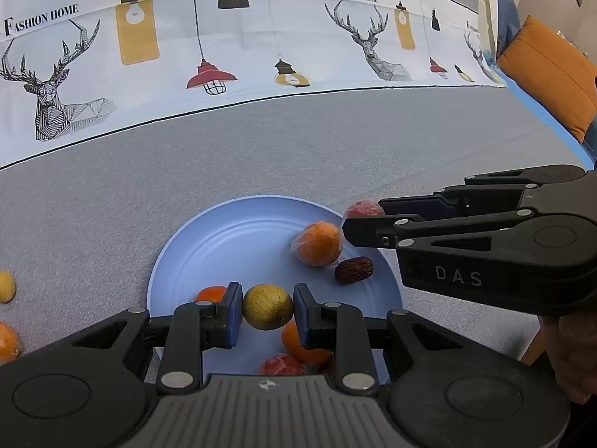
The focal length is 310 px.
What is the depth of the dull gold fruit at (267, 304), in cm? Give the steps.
Physical size ≈ 2.3 cm
Edge pixels: (267, 284), (267, 330)
Size in the image = 330 - 284 = 46 px
Distance from the camera = focal length × physical size / size in the image = 310 × 2.3 / 46 = 15.5 cm
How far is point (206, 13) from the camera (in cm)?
41.9
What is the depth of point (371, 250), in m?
0.261
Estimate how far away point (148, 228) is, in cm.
27.2
